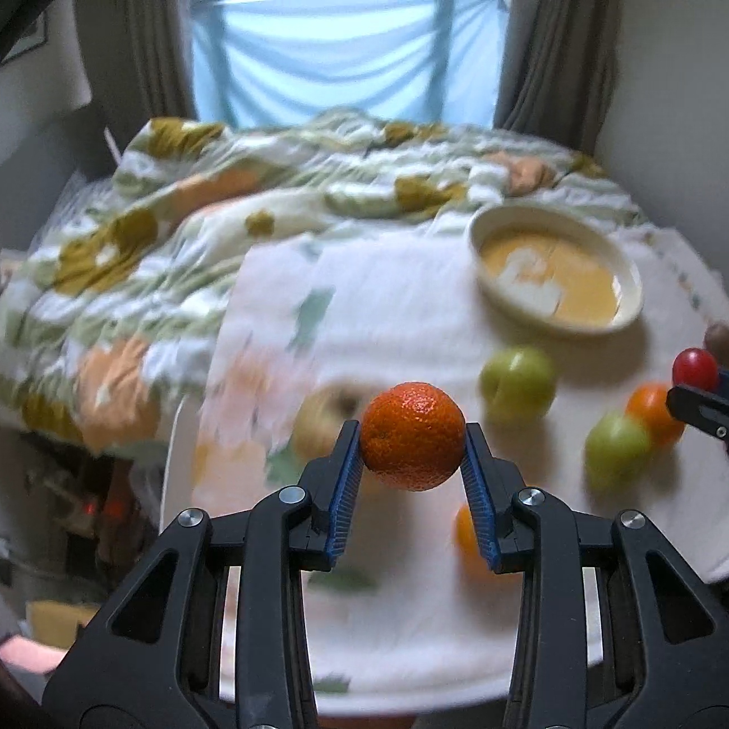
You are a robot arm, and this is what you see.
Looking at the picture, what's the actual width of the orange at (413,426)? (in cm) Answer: 3.1cm
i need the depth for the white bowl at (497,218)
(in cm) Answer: 36.7cm
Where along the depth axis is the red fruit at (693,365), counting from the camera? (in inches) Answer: 5.2in
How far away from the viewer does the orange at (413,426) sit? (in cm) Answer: 9.6cm
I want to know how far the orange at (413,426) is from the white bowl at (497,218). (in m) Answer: 0.331m
